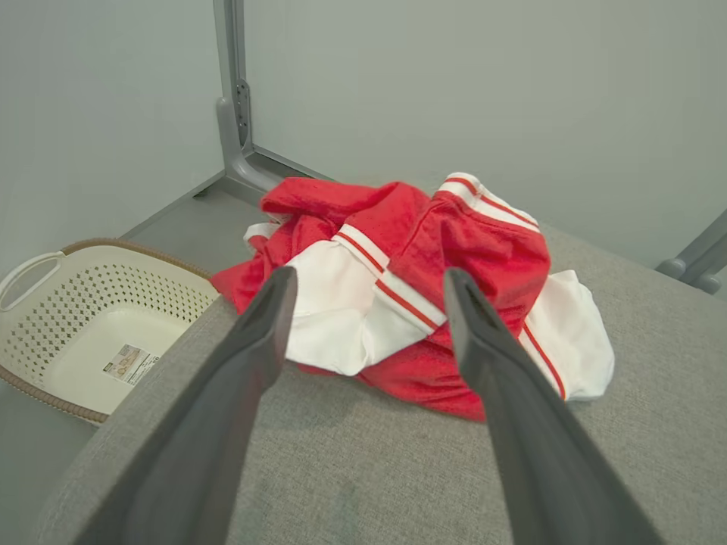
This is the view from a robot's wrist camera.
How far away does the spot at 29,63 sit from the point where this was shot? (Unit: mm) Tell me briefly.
About 407mm from the camera.
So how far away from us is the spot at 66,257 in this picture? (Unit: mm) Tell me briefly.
Close to 546mm.
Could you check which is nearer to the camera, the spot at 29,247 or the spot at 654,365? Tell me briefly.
Going with the spot at 654,365.
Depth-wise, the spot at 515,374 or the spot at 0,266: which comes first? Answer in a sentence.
The closer one is the spot at 515,374.
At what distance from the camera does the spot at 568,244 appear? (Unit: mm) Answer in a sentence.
The depth is 415mm.
